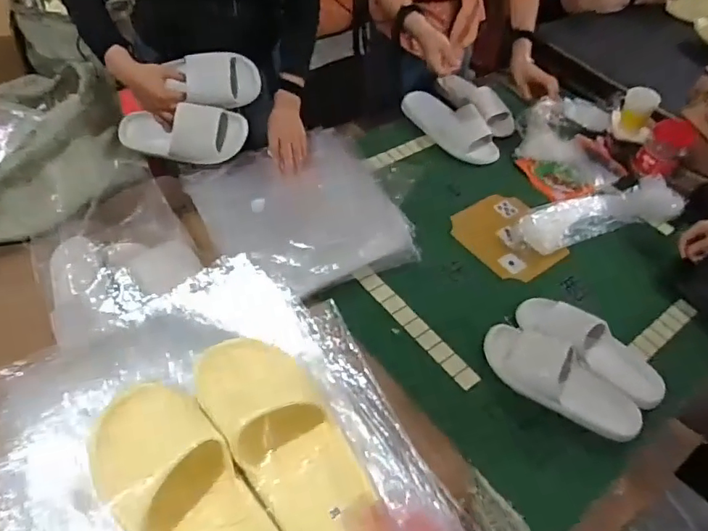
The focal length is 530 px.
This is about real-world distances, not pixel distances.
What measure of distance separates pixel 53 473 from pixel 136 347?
0.14 metres

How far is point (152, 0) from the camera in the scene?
113.5 cm

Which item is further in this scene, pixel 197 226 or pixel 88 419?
pixel 197 226

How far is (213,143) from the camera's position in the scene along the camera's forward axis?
1.11 meters

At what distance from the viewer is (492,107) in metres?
1.46

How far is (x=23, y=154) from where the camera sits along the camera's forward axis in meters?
1.03

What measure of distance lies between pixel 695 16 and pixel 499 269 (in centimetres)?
138.6

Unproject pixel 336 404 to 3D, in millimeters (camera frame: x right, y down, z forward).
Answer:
(-18, 150, 572)

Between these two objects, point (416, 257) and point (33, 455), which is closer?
point (33, 455)

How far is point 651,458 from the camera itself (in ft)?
5.45

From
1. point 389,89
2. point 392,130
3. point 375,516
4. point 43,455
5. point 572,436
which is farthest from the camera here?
point 389,89

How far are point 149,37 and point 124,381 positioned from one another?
912 mm

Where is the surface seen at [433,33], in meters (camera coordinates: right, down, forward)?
(0.183, -0.534, 1.213)

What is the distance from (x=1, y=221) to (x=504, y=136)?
120.7 centimetres

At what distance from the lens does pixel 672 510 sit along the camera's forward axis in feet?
5.49

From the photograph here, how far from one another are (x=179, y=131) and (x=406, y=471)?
85.7 centimetres

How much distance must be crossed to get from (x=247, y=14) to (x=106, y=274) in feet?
2.16

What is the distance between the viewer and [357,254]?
1.01 meters

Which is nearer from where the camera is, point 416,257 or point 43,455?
point 43,455

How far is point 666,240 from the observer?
4.035 feet

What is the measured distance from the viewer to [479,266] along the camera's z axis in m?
1.10

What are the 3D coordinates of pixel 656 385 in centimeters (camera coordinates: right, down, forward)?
(52.9, 21.0, 92.5)

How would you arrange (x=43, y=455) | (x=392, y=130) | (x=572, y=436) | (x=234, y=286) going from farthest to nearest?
(x=392, y=130)
(x=572, y=436)
(x=234, y=286)
(x=43, y=455)
